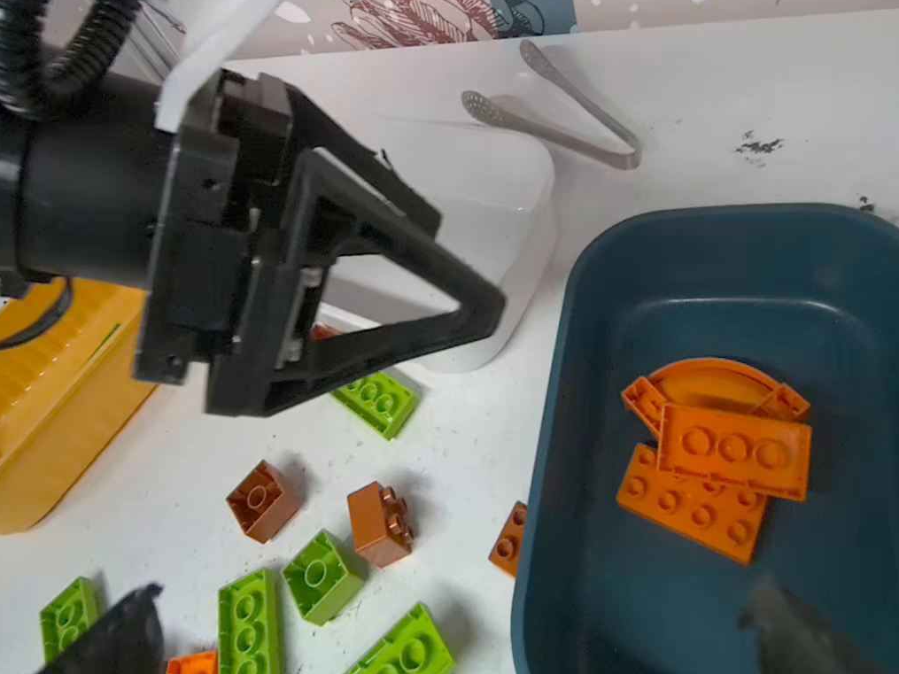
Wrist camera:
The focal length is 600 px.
Gripper to the right of the dark teal plastic tub seen at x=802, y=290? Answer: No.
Does the white container seen at x=507, y=165 need to move down or up in the image so that it reaches the dark teal plastic tub seen at x=802, y=290? Answer: Down.
In the wrist camera image, does the dark teal plastic tub seen at x=802, y=290 need to be moved right or left to be at the white container seen at x=507, y=165? Answer: Left.
Would moving the gripper ahead by 60cm carry its fingertips past the white container seen at x=507, y=165? Answer: Yes.
